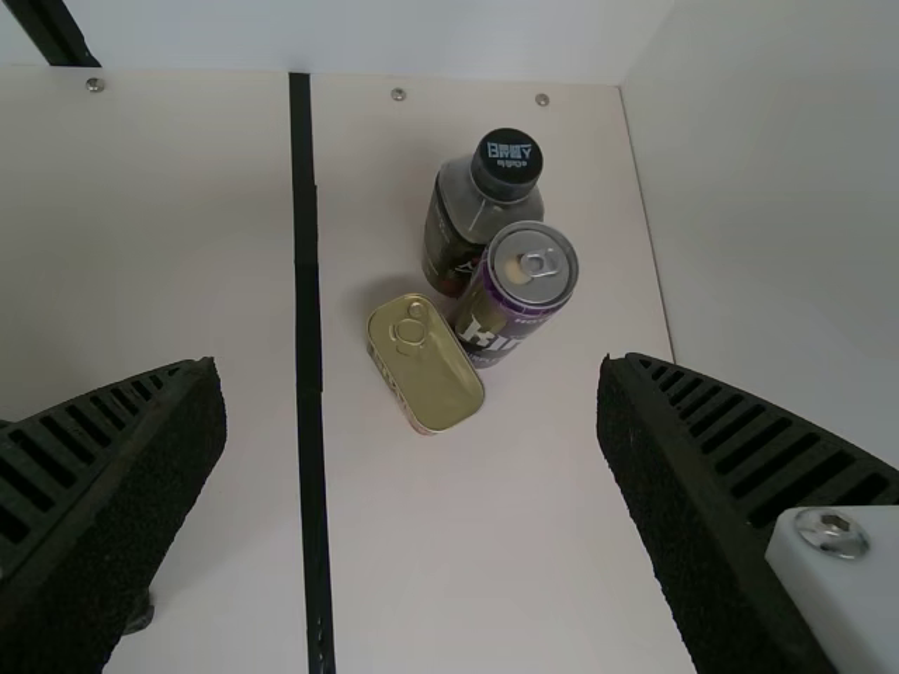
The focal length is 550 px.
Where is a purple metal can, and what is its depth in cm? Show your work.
Position in the image: (499, 311)
Endpoints: (482, 255), (541, 325)
Span in the image = √((541 − 482)² + (325 − 255)²) = 92 px
Physical span ≈ 5.4 cm
Distance = focal length × physical span ÷ span in the image = 550 × 5.4 ÷ 92 = 32.3 cm
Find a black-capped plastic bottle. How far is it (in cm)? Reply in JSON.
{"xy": [455, 233], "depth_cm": 35.7}
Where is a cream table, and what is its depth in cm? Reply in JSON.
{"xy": [493, 562], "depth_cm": 41.3}
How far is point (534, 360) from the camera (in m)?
0.463
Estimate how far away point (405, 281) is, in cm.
46.2
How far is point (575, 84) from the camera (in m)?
0.549
